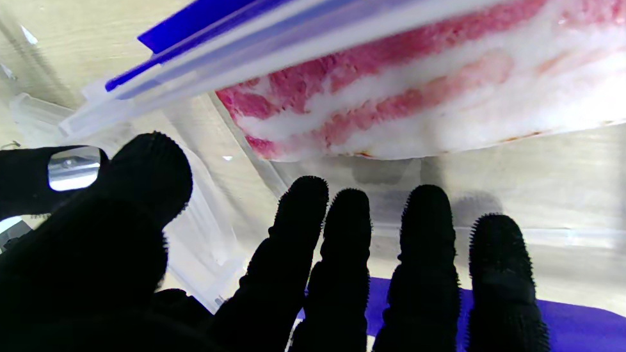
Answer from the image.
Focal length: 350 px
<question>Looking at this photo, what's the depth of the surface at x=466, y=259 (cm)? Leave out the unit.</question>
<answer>14.9</answer>
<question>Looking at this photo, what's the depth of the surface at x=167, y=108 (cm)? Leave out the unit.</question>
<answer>17.8</answer>
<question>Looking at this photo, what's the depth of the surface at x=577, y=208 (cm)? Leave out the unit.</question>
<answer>12.2</answer>
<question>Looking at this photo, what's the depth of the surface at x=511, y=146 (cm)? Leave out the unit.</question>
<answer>11.7</answer>
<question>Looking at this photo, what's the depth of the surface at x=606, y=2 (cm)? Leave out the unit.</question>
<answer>8.3</answer>
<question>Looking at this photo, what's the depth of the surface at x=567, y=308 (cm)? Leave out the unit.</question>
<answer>15.4</answer>
